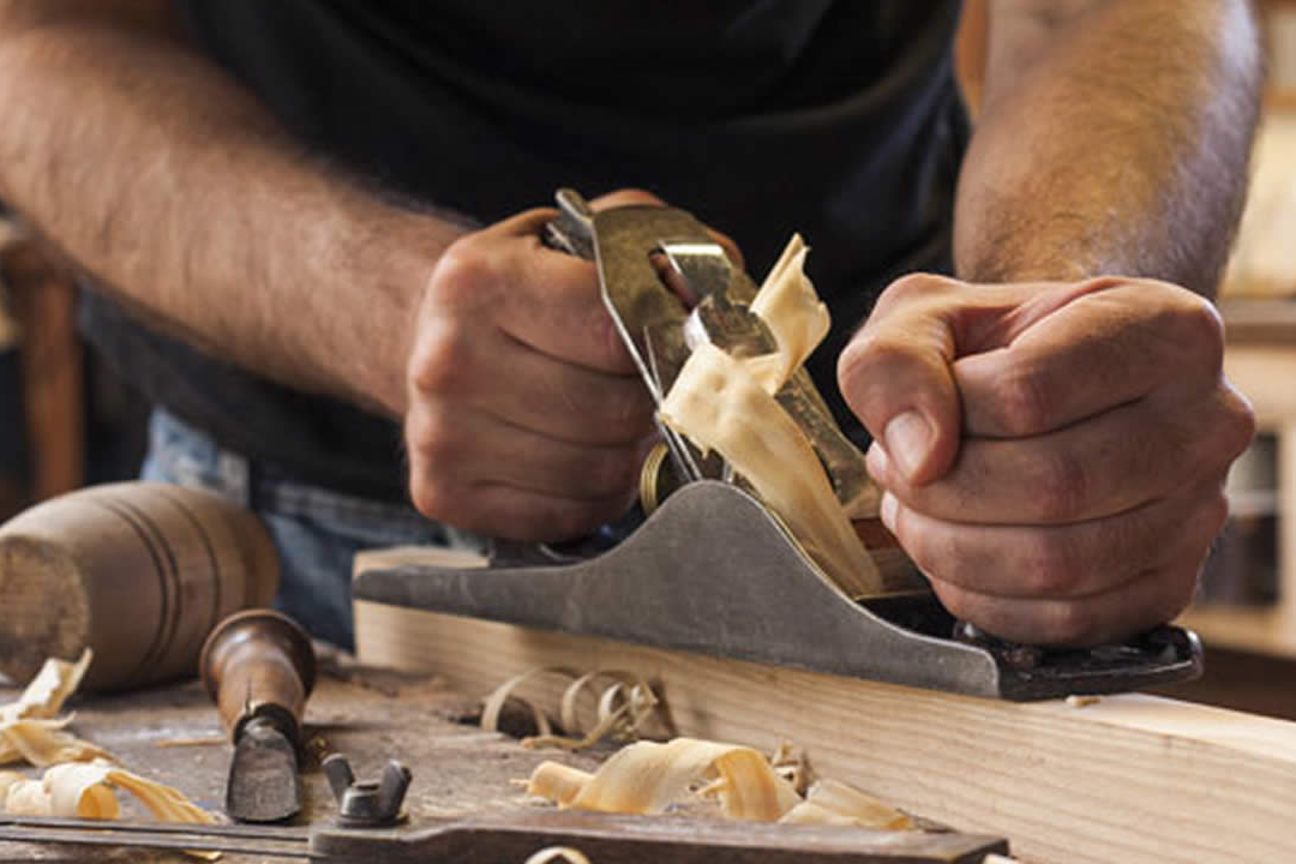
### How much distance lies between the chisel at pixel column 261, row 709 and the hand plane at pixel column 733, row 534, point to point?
About 5.5 inches

